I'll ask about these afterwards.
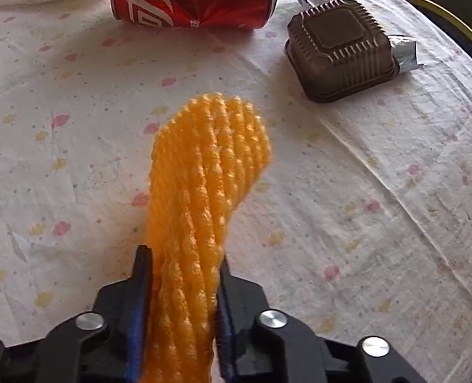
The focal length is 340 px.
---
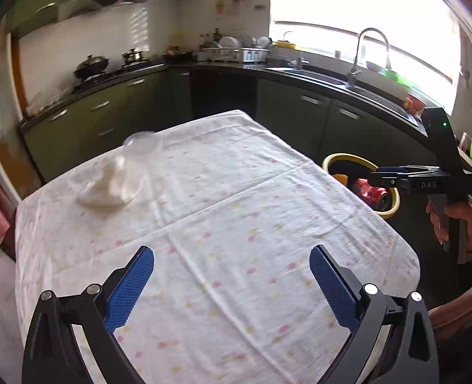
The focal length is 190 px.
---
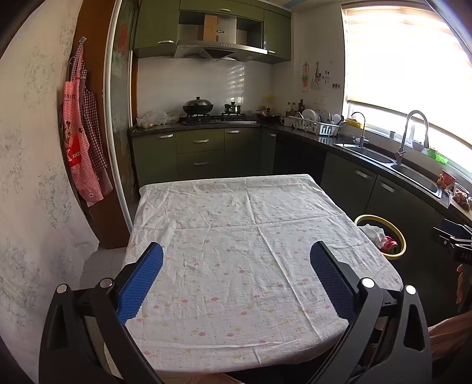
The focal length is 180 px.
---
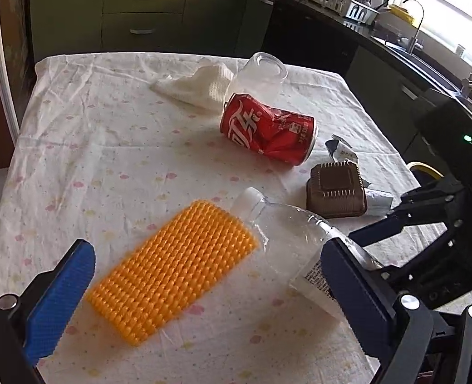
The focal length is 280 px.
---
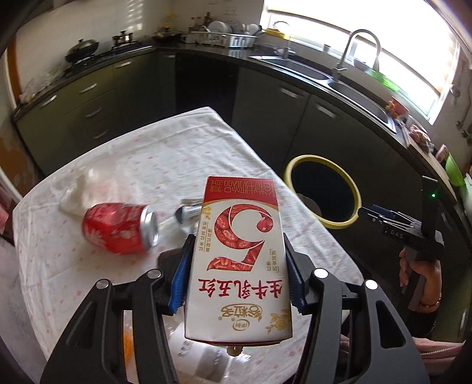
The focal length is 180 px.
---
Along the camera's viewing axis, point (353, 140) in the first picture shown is 7.9 in out.
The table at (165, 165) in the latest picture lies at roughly 13.3 in from the camera.
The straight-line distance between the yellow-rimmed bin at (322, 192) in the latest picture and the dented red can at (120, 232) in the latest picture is 22.1 in.
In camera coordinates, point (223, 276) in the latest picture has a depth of 3.3 in.
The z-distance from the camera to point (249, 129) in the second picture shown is 17.2 in.
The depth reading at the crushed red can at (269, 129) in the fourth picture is 12.3 in.
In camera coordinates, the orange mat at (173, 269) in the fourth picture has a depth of 8.0 in.
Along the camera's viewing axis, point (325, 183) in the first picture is 7.2 in out.
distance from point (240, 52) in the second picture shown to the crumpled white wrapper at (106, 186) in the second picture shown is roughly 49.7 in
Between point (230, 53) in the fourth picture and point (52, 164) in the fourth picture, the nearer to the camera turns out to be point (52, 164) in the fourth picture.
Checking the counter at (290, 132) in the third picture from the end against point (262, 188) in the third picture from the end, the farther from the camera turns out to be the counter at (290, 132) in the third picture from the end.
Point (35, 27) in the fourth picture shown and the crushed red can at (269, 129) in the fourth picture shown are 56.9 in apart.
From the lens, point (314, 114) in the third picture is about 59.0 in away.
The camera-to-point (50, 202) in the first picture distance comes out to 5.8 in.
